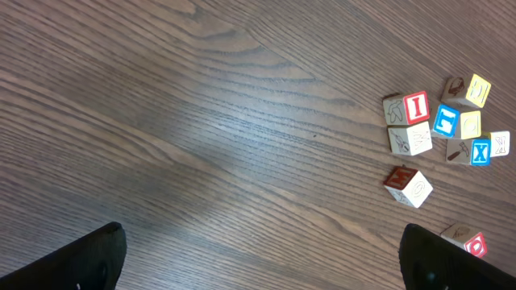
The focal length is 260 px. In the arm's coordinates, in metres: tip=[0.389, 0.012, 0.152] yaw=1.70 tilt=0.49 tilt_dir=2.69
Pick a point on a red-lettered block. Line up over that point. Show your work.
Red-lettered block: at (461, 234)
Where the gripper would land: (210, 172)
Error right in the picture ≈ 0.307 m
Error up in the picture ≈ -0.085 m
Picture right, in the arm's axes = (cos(yaw), sin(yaw)) = (cos(1.70), sin(1.70)) = (-0.129, 0.992)
Picture up, in the arm's axes = (-sin(yaw), cos(yaw)) = (-0.992, -0.129)
Move = error right * picture right + error up * picture up = 0.307 * (-0.129, 0.992) + (-0.085) * (-0.992, -0.129) = (0.045, 0.316) m
New position = tip + move = (0.389, 0.012) + (0.045, 0.316) = (0.434, 0.328) m
Length of the move = sqrt(0.045^2 + 0.316^2) = 0.319 m
Lined up before the move (within 0.02 m)? 0.319 >= 0.02, so no
